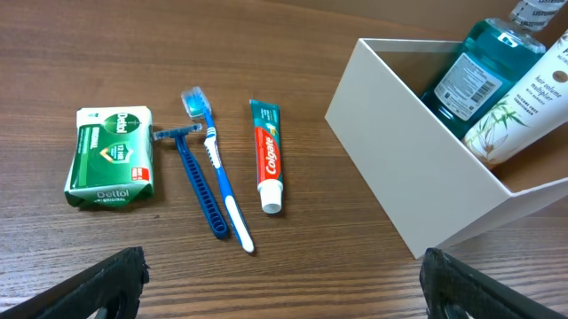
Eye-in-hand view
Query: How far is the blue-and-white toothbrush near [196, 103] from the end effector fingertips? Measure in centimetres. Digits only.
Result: 24.6
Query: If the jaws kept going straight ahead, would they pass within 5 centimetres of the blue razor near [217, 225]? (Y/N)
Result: N
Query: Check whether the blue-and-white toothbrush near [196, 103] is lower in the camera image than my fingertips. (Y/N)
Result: N
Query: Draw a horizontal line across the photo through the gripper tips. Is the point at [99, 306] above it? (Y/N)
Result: N
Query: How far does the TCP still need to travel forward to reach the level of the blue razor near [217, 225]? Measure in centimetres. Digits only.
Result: 10.8
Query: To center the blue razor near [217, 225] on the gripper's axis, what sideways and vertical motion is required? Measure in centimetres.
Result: left by 5.1 / down by 7.2
